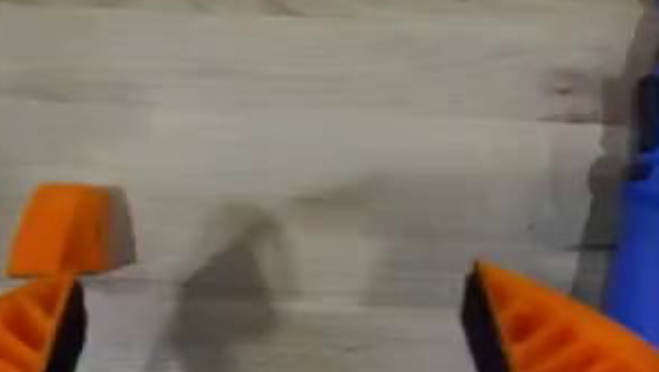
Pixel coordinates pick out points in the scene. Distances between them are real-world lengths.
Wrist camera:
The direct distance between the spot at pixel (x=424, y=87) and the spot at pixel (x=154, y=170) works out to 135 mm.
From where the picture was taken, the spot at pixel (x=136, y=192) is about 387 mm away.
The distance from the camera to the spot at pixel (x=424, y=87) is 400 mm.
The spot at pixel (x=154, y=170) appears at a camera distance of 389 mm.
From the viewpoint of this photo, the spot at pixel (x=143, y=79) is 392 mm away.
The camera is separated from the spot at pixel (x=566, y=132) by 403 mm.
